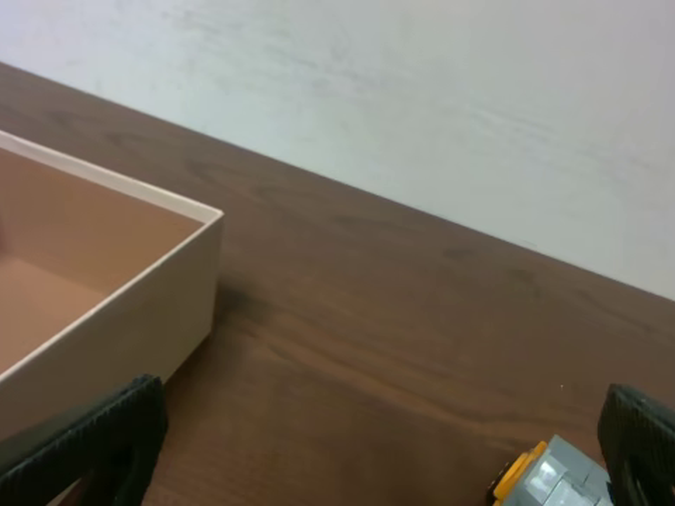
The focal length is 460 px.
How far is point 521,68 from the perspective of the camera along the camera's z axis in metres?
0.500

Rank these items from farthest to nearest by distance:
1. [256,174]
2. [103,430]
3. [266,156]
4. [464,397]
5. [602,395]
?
[266,156], [256,174], [602,395], [464,397], [103,430]

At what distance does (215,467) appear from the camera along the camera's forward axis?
259 millimetres

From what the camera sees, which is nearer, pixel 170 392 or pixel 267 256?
pixel 170 392

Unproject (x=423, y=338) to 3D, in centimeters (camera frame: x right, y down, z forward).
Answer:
(7.6, 7.4, 39.1)

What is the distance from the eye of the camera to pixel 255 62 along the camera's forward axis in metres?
0.589

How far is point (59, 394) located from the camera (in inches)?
7.66

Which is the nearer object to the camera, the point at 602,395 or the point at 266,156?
the point at 602,395

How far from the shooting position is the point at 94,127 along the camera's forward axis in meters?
0.598

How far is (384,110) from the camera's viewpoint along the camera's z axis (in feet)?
1.860

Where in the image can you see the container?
(99, 302)

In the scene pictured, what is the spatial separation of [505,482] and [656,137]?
1.479ft

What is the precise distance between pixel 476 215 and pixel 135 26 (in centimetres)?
51.3

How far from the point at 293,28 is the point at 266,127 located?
0.130m

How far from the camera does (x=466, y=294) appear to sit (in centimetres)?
46.6

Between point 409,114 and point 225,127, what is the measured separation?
25.7 centimetres

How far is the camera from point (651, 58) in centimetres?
45.8

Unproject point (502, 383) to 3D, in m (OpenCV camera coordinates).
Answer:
(0.136, 0.107, 0.364)
